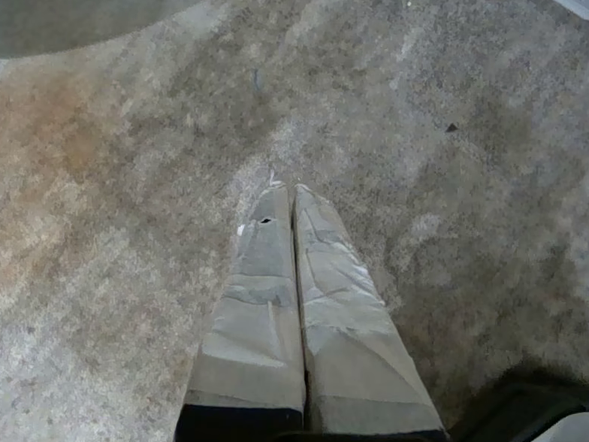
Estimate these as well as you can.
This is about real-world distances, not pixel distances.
Point (575, 10) and point (461, 137) sit about 9 inches from each other.
Point (94, 392) lies at roughly 22 inches from the camera.
Point (100, 401) and point (520, 315) are 20 inches apart.
The distance between the lens and point (473, 381) is 24 inches.
Going straight from point (473, 381) to point (567, 127) covers 13 inches.
From the lens, point (520, 315) is about 24 inches away.
The estimated depth of point (567, 127) from the camera is 25 inches.
Between point (575, 10) and point (100, 401), the object deeper in the scene is point (575, 10).
